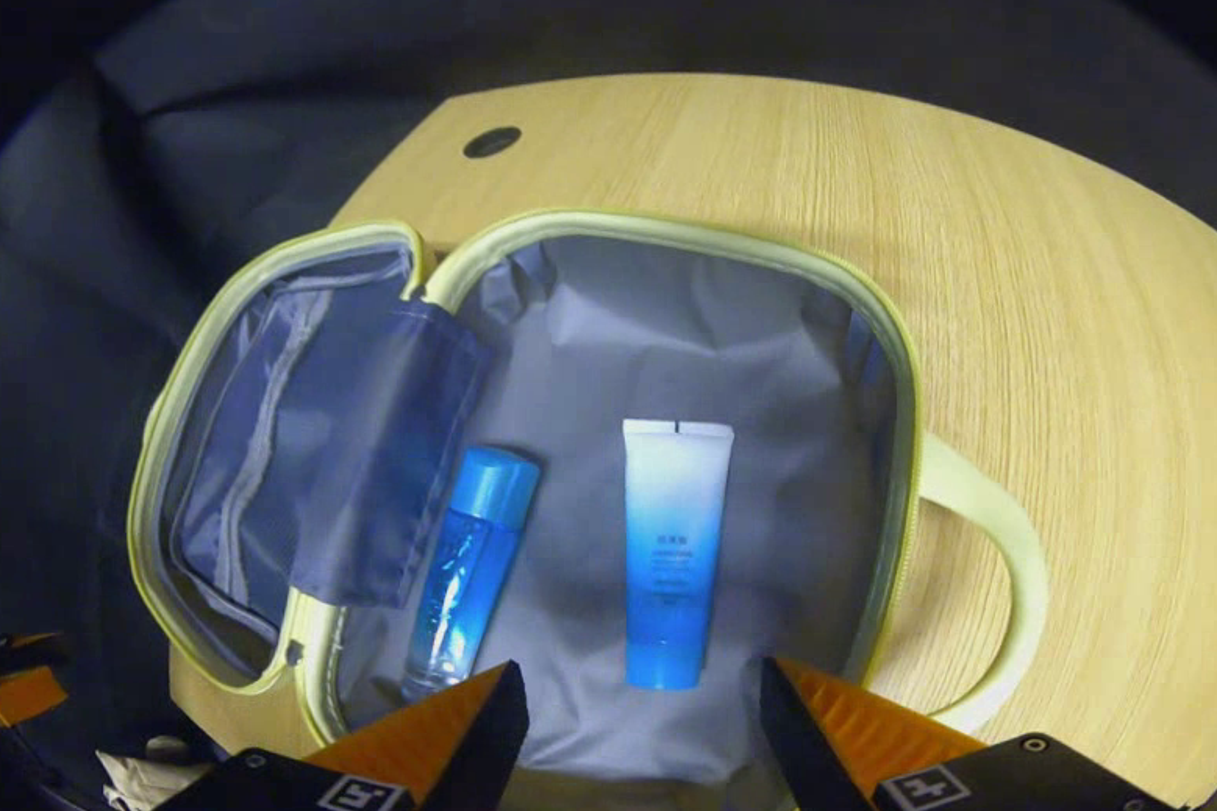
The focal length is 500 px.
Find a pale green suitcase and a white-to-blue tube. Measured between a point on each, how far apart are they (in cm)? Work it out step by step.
Pale green suitcase: pixel (911, 399), depth ≈ 15.3 cm
White-to-blue tube: pixel (672, 547), depth ≈ 20.0 cm
Difference across the image ≈ 10.2 cm
Depth difference = 20.0 - 15.3 = 4.7 cm
Straight-line distance = sqrt(difference across the image^2 + depth difference^2) = sqrt(10.2^2 + 4.7^2) = 11.2 cm
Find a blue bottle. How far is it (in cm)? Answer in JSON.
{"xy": [471, 563], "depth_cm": 21.4}
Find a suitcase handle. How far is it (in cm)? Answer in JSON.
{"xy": [1030, 574], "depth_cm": 12.4}
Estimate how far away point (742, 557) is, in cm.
20.3
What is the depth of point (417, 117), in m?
0.396
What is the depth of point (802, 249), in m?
0.182
